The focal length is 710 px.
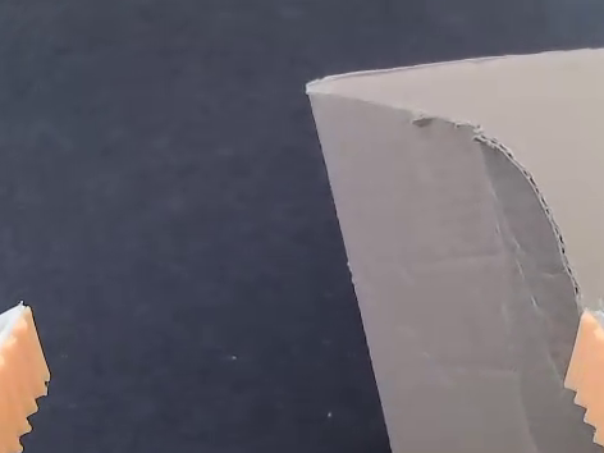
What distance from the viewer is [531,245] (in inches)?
8.24

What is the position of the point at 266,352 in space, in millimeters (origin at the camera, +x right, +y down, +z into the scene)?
(-15, 54, 301)

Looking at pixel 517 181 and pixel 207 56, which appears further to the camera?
pixel 207 56

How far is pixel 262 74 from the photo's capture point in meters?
0.380

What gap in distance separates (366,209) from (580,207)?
7.7 cm

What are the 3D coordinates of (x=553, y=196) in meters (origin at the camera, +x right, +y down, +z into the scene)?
(0.081, -0.009, 0.215)

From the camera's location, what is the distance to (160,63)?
1.221ft

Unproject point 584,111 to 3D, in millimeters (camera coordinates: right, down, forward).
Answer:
(97, -39, 223)

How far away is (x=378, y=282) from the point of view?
7.70 inches

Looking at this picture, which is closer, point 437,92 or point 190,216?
point 437,92

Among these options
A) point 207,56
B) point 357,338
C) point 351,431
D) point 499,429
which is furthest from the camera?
point 207,56

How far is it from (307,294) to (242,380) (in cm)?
5.1

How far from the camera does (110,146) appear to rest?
34.0 cm

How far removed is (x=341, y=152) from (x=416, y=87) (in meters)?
0.032

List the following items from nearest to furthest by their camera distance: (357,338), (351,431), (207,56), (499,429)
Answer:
(499,429), (351,431), (357,338), (207,56)

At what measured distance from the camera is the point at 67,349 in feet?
0.935

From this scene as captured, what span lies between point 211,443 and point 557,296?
15.1 cm

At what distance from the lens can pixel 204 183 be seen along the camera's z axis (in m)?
0.339

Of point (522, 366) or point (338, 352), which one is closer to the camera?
point (522, 366)

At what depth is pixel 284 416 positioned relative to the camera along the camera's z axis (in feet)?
0.945

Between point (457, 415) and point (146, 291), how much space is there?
16.1 centimetres

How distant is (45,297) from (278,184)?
0.126 meters

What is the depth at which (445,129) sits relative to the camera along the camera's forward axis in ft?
0.674
